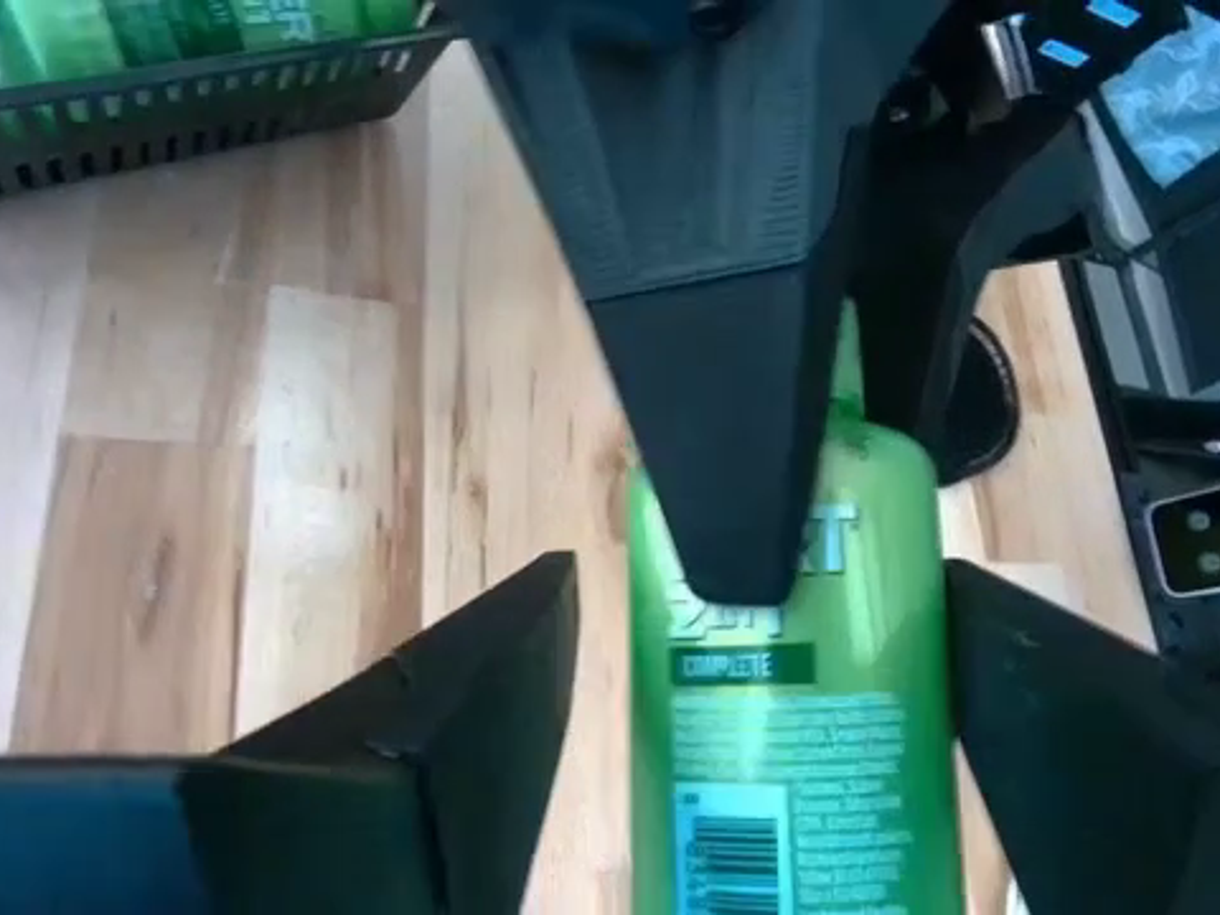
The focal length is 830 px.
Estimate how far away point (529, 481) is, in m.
0.252
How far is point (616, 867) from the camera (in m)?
0.229
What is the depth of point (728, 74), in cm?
8.7
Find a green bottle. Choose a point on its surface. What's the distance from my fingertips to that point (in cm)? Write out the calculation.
Where the fingertips would meet: at (757, 609), depth: about 11.0 cm
Green bottle: at (791, 664), depth: about 9.0 cm
Forward = object depth - fingertip depth = 9.0 - 11.0 = -2.0 cm
Right of the fingertips: about 0.2 cm
Down from the fingertips: about 0.3 cm
Distance = sqrt(forward^2 + right^2 + down^2) = sqrt((-2.0)^2 + 0.2^2 + 0.3^2) = 2.0 cm
